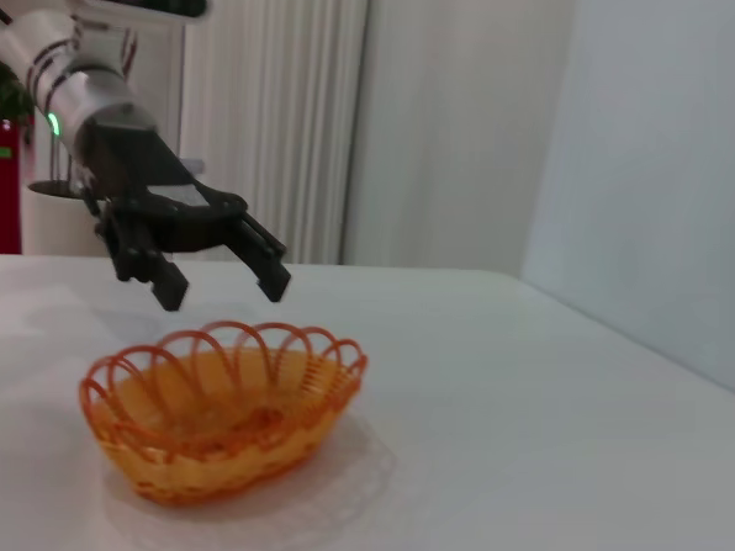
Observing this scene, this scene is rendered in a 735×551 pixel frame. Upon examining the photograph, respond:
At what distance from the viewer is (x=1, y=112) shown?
277.5cm

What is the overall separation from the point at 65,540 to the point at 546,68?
0.883 m

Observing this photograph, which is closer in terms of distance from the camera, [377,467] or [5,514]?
[5,514]

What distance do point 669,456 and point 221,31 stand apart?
154.5 cm

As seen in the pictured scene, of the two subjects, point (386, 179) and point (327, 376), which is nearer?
point (327, 376)

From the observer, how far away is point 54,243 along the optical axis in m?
2.121

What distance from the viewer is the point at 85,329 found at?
0.582 m

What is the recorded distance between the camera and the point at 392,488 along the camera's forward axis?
15.98 inches

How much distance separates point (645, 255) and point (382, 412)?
0.366m

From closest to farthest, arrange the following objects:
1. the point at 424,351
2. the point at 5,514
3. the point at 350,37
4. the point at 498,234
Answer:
the point at 5,514 < the point at 424,351 < the point at 498,234 < the point at 350,37

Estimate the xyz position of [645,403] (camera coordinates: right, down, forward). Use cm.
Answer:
(21.3, 9.8, 57.4)

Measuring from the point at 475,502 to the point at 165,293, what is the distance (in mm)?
200

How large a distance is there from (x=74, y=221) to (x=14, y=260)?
55.87 inches

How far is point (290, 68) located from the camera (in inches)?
69.96

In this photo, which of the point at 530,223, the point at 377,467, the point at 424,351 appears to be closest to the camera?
the point at 377,467

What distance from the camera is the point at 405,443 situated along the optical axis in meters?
0.459

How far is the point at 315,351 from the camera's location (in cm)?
59.4

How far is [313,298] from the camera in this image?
739mm

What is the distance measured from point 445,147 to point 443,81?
12.3cm

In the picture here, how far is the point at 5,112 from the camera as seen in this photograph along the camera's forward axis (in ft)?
9.103

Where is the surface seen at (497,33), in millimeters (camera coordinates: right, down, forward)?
(201, -374, 1168)

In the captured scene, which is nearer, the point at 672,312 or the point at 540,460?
the point at 540,460

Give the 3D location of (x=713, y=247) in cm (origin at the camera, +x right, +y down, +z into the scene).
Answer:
(30.0, -2.5, 65.4)
